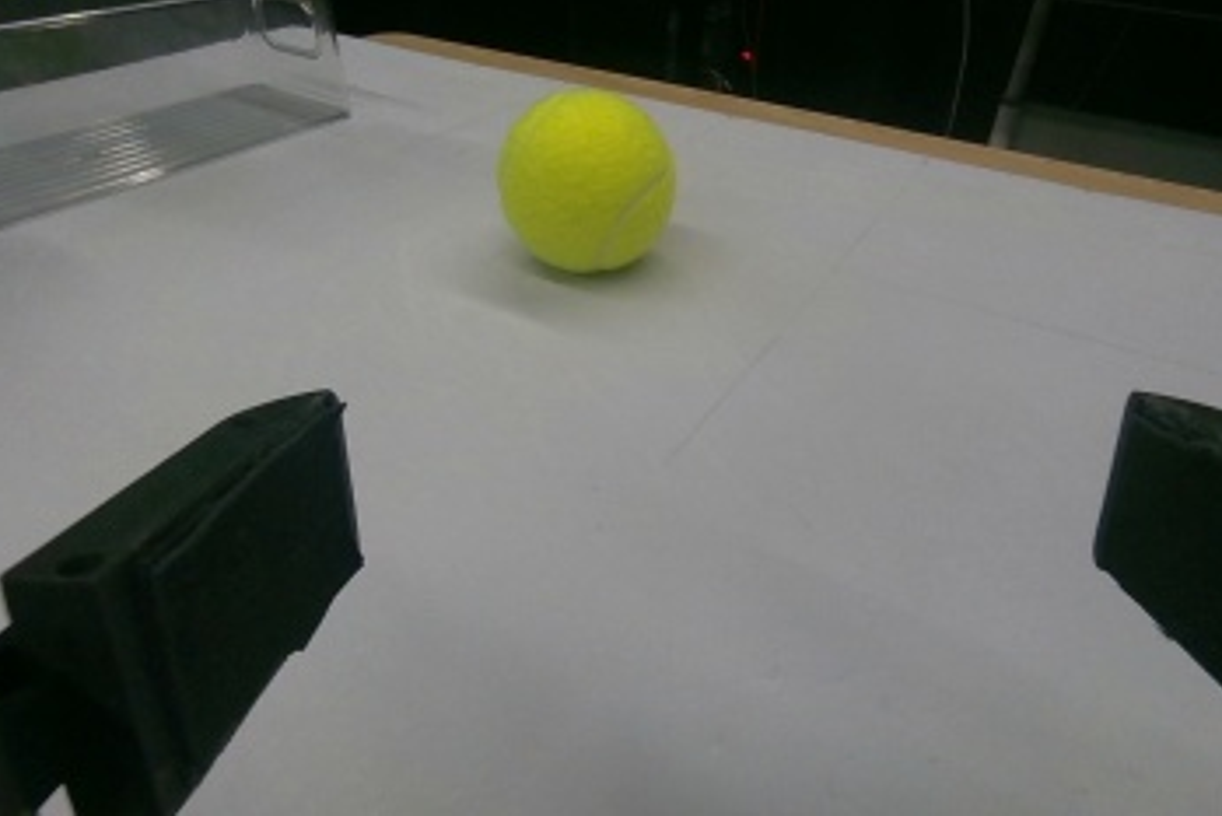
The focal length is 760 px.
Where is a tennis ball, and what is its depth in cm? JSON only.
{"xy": [586, 176], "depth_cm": 25.5}
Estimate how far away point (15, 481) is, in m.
0.20
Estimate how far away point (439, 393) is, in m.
0.23
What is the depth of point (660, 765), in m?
0.14
